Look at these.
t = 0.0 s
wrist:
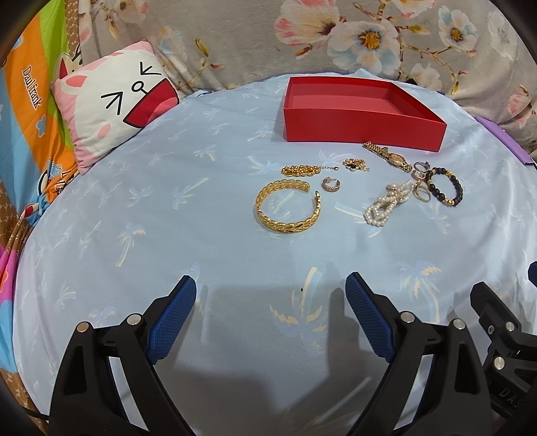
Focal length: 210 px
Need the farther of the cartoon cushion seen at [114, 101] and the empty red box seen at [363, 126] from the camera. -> the cartoon cushion
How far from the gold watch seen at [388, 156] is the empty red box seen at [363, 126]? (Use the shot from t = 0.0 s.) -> 5.1 centimeters
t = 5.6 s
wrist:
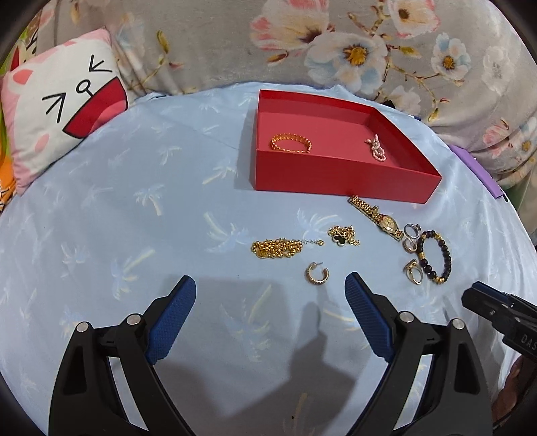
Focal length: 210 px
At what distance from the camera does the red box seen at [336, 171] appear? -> 19.4 centimeters
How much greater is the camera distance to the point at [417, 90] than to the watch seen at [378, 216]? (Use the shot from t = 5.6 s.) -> 20.0 centimeters
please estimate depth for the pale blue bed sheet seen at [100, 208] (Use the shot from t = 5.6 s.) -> 17.7 centimeters
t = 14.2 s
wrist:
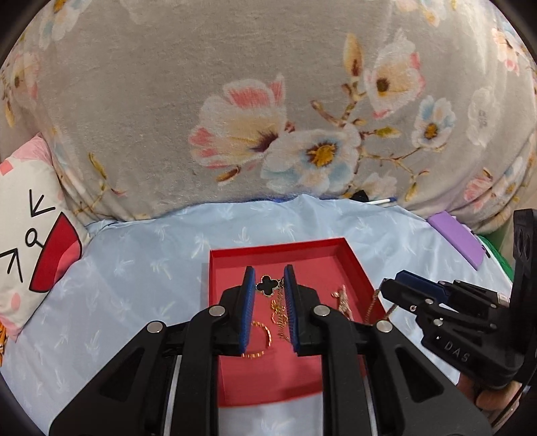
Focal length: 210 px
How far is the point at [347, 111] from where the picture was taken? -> 32.9 centimeters
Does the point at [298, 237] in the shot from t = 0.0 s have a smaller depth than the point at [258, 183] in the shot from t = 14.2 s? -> yes
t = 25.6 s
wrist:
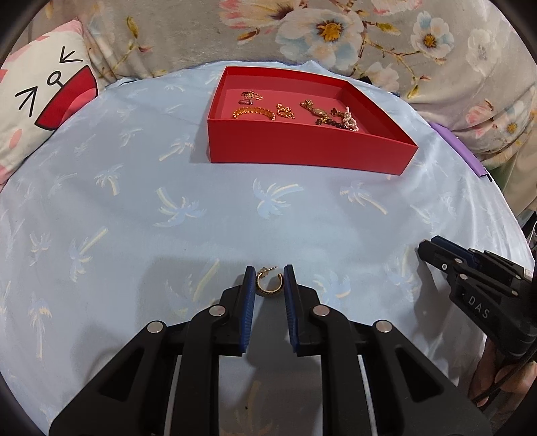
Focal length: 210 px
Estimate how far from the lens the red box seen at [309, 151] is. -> 19.4 centimeters
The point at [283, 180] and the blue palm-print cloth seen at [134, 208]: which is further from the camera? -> the point at [283, 180]
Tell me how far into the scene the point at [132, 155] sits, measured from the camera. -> 19.2 centimeters
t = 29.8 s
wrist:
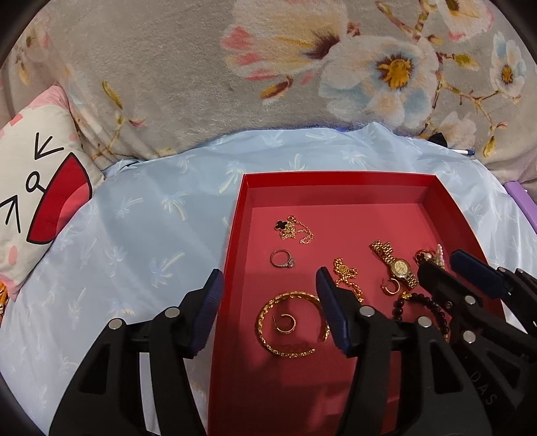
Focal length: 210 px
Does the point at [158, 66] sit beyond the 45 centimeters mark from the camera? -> no
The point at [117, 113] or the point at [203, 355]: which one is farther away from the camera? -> the point at [117, 113]
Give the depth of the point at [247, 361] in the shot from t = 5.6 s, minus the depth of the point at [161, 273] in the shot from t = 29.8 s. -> -8.5 centimeters
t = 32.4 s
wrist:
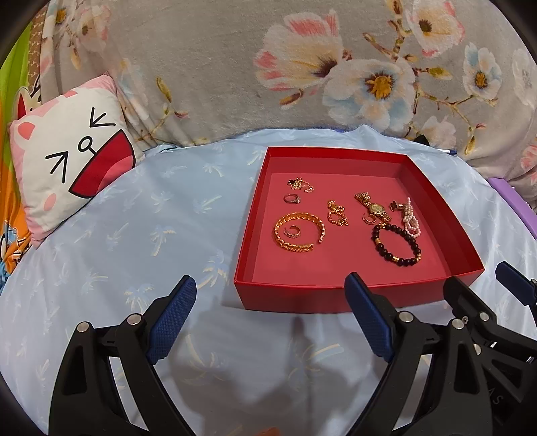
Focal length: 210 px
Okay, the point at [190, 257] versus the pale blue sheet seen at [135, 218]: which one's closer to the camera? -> the point at [190, 257]
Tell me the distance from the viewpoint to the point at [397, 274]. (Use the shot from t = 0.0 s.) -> 12.1 centimeters
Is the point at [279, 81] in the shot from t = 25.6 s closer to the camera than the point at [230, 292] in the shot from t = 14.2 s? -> no
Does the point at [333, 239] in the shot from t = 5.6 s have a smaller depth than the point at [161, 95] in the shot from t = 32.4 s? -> yes
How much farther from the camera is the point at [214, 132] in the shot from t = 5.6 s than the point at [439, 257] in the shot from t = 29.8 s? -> 14.3 centimeters
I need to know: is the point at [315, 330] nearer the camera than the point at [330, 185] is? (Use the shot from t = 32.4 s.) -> yes
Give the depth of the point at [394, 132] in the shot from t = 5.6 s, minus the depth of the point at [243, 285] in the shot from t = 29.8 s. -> 11.7 centimeters
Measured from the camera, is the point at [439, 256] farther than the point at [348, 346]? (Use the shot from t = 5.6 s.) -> yes
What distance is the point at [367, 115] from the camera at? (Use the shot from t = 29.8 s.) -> 29.6 centimeters
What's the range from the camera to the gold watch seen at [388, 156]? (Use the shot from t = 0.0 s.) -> 21.4 centimeters
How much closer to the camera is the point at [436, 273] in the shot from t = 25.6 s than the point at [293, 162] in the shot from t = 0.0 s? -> 8.6 centimeters
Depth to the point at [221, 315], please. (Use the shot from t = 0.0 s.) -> 12.2 centimeters
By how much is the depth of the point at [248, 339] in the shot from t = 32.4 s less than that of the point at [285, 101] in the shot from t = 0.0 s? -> 10.4 centimeters
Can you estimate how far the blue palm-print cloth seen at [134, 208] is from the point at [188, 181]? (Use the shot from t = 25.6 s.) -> 5.6 centimeters
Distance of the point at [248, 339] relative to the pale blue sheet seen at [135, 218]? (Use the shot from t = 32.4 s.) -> 25.5 centimeters
